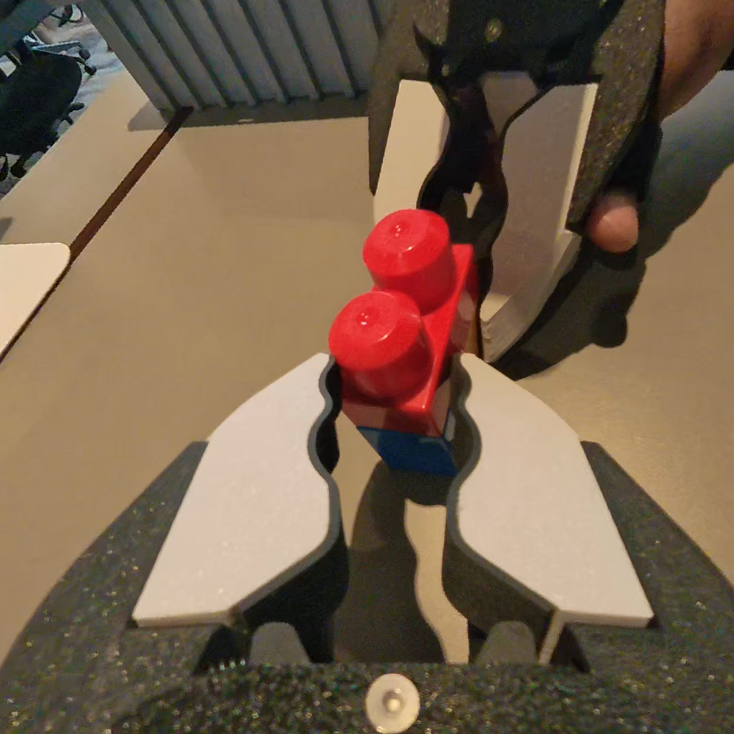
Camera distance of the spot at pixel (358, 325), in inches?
The depth is 4.8 in.

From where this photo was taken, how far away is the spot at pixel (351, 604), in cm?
The depth is 15.4 cm.

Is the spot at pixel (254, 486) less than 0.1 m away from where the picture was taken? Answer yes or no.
yes

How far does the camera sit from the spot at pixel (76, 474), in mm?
The depth is 236 mm.

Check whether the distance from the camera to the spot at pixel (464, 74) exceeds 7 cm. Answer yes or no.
yes

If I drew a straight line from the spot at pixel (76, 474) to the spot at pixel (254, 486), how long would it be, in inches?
Somewhere around 7.9 in.

